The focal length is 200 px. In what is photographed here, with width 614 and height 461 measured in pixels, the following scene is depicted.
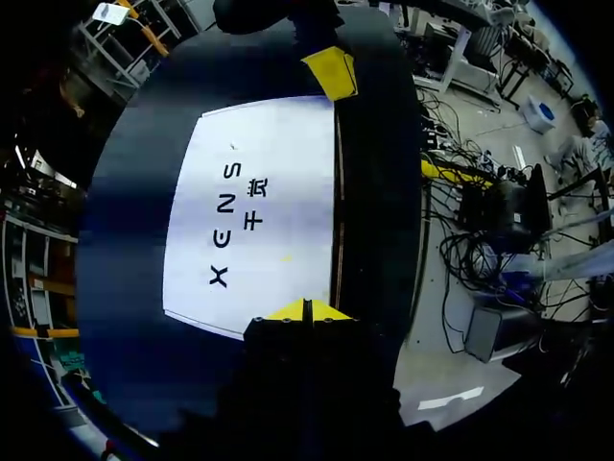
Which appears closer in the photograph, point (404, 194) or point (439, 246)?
point (404, 194)

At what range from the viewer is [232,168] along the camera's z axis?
135 millimetres

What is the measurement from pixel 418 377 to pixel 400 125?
108.0 cm

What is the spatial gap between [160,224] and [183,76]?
32.7 cm

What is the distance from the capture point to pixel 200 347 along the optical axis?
15.9 cm

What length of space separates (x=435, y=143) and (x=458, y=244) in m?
0.577

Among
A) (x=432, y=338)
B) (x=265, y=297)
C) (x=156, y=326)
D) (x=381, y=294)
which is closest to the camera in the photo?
(x=265, y=297)

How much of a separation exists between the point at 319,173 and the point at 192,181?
0.339 ft

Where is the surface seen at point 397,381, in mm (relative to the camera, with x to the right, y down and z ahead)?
(426, 747, 687)

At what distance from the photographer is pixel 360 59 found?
20.8 centimetres

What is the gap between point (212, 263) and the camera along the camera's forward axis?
124mm

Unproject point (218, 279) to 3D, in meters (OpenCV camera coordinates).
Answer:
(-0.059, 0.036, 0.121)

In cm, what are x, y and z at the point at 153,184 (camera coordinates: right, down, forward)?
(-20.9, -5.5, 21.2)

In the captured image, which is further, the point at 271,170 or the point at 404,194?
the point at 404,194

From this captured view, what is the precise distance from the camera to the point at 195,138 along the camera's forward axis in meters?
0.154

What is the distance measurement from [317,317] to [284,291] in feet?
0.099

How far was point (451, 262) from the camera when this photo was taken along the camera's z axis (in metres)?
0.721

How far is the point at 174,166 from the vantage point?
211 millimetres

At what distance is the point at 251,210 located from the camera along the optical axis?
0.410 feet

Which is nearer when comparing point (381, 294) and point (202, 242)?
point (202, 242)

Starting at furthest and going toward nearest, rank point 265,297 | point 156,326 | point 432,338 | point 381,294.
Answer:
point 432,338 → point 156,326 → point 381,294 → point 265,297

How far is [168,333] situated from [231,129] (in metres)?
0.226

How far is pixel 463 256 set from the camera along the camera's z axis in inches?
27.76
